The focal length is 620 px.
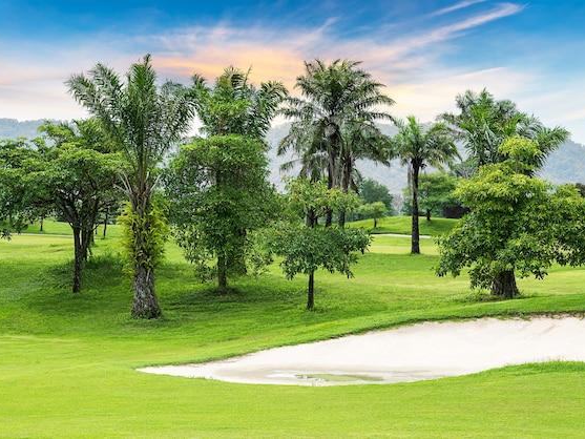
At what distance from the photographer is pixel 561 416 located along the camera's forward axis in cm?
975

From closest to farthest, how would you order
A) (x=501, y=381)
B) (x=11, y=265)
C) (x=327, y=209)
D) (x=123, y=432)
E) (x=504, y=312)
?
1. (x=123, y=432)
2. (x=501, y=381)
3. (x=504, y=312)
4. (x=327, y=209)
5. (x=11, y=265)

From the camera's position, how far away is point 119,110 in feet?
101

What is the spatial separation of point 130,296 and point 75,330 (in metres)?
7.88

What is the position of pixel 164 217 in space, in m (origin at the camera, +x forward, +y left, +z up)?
(32.54, 6.67, 0.08)

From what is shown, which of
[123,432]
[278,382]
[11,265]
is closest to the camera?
[123,432]

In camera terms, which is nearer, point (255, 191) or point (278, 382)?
point (278, 382)

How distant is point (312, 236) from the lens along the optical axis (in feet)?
99.0

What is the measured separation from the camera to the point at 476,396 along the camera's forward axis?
11.8 metres

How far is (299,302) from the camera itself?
34375 millimetres

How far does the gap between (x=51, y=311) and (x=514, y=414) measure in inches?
1175

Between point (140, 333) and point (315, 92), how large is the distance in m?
27.5

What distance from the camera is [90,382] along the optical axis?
15.0m

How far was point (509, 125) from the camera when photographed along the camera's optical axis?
106 feet

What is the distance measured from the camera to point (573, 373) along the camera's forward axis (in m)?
13.6

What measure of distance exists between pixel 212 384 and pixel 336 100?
123ft

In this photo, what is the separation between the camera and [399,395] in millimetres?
12540

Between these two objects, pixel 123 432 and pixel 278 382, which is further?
pixel 278 382

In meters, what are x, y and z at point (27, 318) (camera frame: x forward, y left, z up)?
(32.86, 13.84, -5.19)

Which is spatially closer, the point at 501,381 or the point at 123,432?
the point at 123,432

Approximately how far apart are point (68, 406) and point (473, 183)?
72.2 feet

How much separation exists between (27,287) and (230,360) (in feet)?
83.0

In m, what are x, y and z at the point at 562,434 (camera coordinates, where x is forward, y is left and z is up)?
(8.48, -3.72, -2.96)
